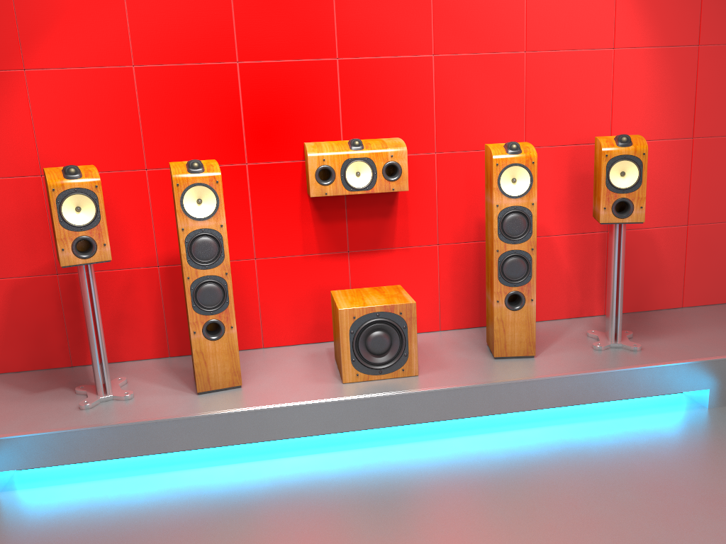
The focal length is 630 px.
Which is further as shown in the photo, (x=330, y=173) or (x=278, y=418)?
(x=330, y=173)

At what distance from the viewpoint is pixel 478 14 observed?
10.7ft

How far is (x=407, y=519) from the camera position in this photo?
2.28m

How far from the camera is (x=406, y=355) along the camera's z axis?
2.92 meters

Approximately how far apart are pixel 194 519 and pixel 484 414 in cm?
131

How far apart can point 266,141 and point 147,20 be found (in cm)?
79

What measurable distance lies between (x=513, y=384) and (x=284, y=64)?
1910 mm

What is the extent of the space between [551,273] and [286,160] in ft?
5.36

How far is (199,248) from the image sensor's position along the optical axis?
2727 millimetres

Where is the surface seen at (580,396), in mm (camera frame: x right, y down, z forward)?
(1003, 574, 2901)

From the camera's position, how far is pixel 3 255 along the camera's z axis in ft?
10.3

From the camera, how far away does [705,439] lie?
2.73 meters

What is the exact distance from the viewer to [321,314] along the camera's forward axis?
11.3ft

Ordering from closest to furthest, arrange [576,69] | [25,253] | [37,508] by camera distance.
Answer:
[37,508] < [25,253] < [576,69]

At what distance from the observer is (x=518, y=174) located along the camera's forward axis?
9.60 feet

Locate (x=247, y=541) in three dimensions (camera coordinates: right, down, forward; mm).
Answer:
(-407, 947, 2207)

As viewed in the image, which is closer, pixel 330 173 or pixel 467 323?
pixel 330 173

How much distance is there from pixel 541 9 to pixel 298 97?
135cm

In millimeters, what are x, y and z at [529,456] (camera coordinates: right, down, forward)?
(709, 785, 2671)

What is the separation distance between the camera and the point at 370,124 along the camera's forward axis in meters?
3.28

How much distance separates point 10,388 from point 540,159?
2966mm

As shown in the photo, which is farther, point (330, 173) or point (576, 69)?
point (576, 69)

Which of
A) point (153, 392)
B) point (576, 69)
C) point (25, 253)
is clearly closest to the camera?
point (153, 392)
